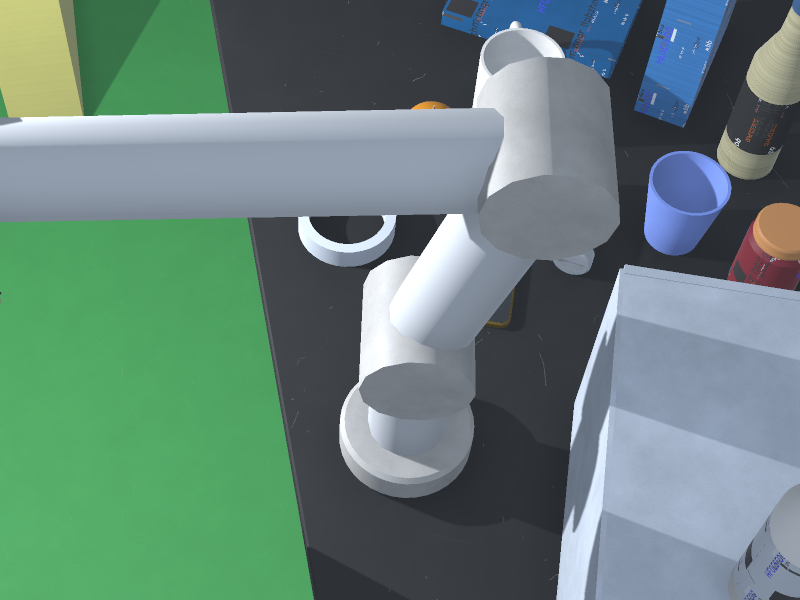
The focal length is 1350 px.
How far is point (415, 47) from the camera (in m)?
1.470
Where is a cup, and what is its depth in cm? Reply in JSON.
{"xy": [685, 192], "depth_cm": 133.8}
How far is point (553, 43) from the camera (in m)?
1.359
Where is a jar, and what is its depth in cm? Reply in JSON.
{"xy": [770, 249], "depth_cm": 122.8}
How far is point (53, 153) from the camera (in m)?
0.849
